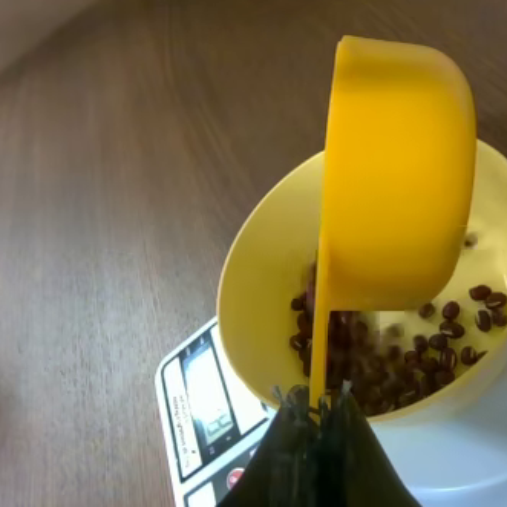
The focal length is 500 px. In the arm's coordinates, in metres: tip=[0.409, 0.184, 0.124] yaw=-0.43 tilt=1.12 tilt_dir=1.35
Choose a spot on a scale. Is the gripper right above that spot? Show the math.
Scale: at (500, 455)
Going straight down, the gripper lands at: (441, 498)
Error right in the image ≈ 0.021 m
Error up in the image ≈ 0.011 m
Image right, in the arm's axes = (cos(yaw), sin(yaw)) = (cos(-0.43), sin(-0.43)) = (0.909, -0.417)
Image up, in the arm's axes = (-sin(yaw), cos(yaw)) = (0.417, 0.909)
Move = error right × image right + error up × image up = 0.021 × (0.909, -0.417) + 0.011 × (0.417, 0.909) = (0.024, 0.001) m
Goal = tip + move = (0.409, 0.184) + (0.024, 0.001) = (0.433, 0.185) m
Length of the move = √(0.024² + 0.001²) = 0.024 m
Lined up (within 0.02 m)? 0.024 ≥ 0.02, so no
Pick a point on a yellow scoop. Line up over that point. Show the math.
Yellow scoop: at (400, 147)
Going straight down, the gripper lands at: (441, 498)
Error right in the image ≈ 0.023 m (as if seen from straight overhead; perspective puts the point's pixel left of the landing spot)
Error up in the image ≈ 0.051 m
Image right, in the arm's axes = (cos(yaw), sin(yaw)) = (cos(-0.43), sin(-0.43)) = (0.909, -0.417)
Image up, in the arm's axes = (-sin(yaw), cos(yaw)) = (0.417, 0.909)
Move = error right × image right + error up × image up = 0.023 × (0.909, -0.417) + 0.051 × (0.417, 0.909) = (0.042, 0.037) m
Goal = tip + move = (0.409, 0.184) + (0.042, 0.037) = (0.451, 0.221) m
Length of the move = √(0.042² + 0.037²) = 0.056 m
Already lined up (within 0.02 m)? 0.056 ≥ 0.02, so no
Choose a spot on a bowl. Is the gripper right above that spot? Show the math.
Bowl: at (274, 245)
Going straight down, the gripper lands at: (441, 498)
Error right in the image ≈ -0.054 m
Error up in the image ≈ 0.098 m
Image right, in the arm's axes = (cos(yaw), sin(yaw)) = (cos(-0.43), sin(-0.43)) = (0.909, -0.417)
Image up, in the arm's axes = (-sin(yaw), cos(yaw)) = (0.417, 0.909)
Move = error right × image right + error up × image up = -0.054 × (0.909, -0.417) + 0.098 × (0.417, 0.909) = (-0.008, 0.112) m
Goal = tip + move = (0.409, 0.184) + (-0.008, 0.112) = (0.401, 0.296) m
Length of the move = √((-0.008)² + 0.112²) = 0.112 m
Lined up (within 0.02 m)? 0.112 ≥ 0.02, so no
